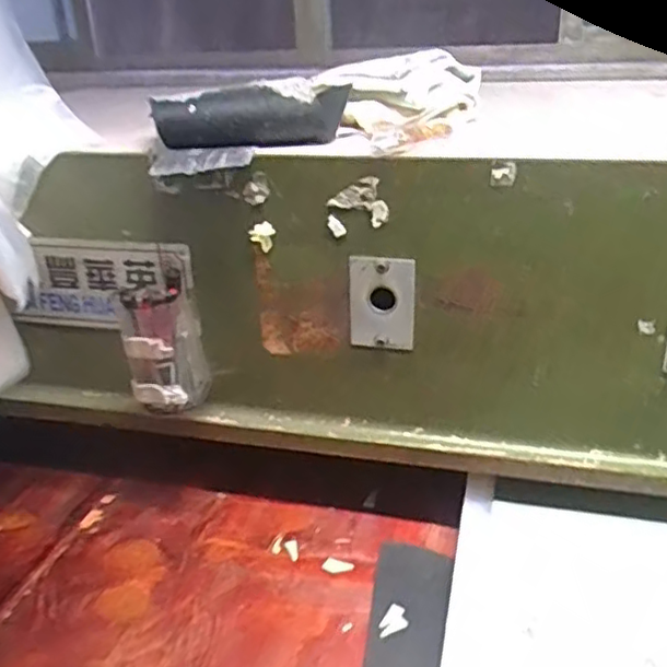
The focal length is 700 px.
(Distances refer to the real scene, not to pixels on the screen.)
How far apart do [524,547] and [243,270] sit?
370 millimetres

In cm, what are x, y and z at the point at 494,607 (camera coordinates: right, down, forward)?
(13.3, 22.6, 57.7)

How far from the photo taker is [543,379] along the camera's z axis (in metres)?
0.650

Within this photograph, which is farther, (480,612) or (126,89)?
(126,89)

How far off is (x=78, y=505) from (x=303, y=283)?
1.218 feet

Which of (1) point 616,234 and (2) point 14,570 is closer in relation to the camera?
(1) point 616,234

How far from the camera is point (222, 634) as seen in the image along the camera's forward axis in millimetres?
622

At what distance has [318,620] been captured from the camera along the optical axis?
0.632 metres

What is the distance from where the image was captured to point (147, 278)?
2.361ft

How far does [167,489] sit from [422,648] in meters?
0.360

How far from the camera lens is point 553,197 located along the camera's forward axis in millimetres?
579

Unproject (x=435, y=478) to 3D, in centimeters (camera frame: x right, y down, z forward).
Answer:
(11.0, 15.5, 75.3)

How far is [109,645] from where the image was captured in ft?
2.032

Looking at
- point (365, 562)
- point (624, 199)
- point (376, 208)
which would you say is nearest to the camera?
point (624, 199)

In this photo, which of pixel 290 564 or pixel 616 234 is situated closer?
pixel 616 234

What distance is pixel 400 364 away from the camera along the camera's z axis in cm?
68.2

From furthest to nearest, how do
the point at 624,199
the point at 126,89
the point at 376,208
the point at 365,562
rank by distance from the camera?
the point at 126,89 → the point at 365,562 → the point at 376,208 → the point at 624,199

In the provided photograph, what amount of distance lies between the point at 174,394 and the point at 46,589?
0.725 ft

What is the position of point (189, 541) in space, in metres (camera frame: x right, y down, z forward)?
(-0.149, 0.216, 0.729)

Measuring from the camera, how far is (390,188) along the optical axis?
0.612m

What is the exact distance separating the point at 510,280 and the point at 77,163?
0.422m

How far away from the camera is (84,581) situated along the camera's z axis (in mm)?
684

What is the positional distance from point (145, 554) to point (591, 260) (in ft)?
1.685
